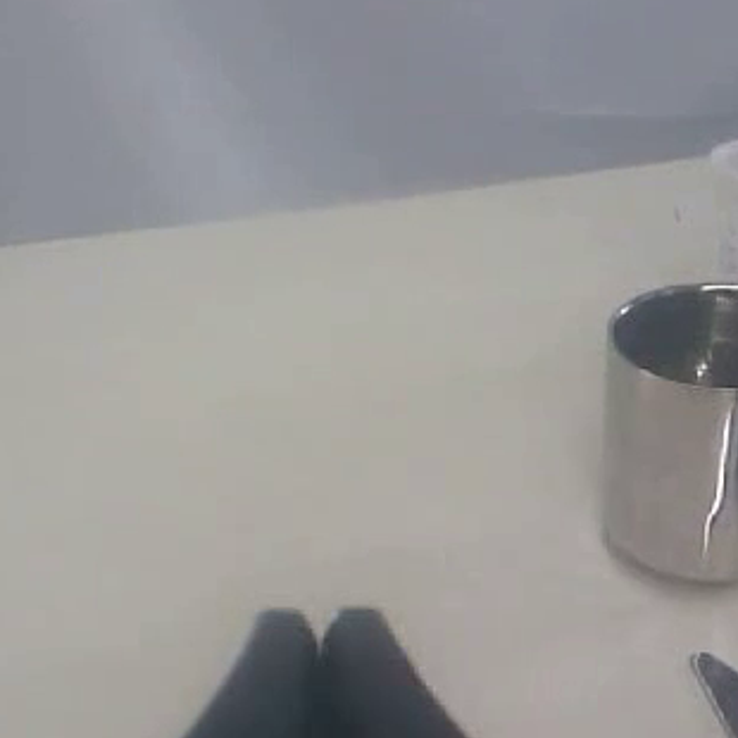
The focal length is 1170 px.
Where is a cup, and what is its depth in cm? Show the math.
Location: (715, 363)
Edge pixels: (697, 580), (724, 284)
Apparent span = sqrt((724 - 697)^2 + (580 - 284)^2) = 297 px
Real span: about 9.5 cm
Distance from the camera = focal length * real span / apparent span = 1170 * 9.5 / 297 = 37.4 cm
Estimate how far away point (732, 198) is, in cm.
43.9
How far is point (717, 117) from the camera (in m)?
0.999
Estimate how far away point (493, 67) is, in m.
0.938
